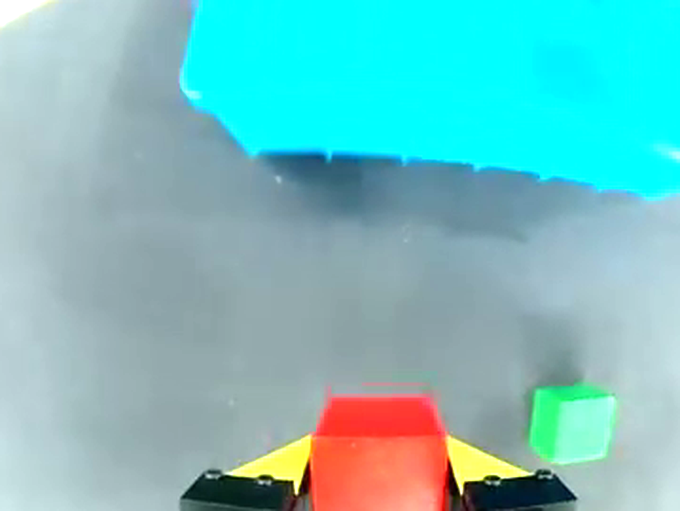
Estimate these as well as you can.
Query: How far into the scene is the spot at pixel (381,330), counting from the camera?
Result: Roughly 17.5cm
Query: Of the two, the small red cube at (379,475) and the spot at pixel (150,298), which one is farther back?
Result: The spot at pixel (150,298)
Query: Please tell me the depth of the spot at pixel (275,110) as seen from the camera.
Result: Roughly 13.4cm
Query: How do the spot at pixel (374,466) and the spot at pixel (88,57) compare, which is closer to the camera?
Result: The spot at pixel (374,466)
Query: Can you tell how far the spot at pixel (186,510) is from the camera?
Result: Roughly 6.7cm
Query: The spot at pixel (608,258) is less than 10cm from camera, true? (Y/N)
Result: N
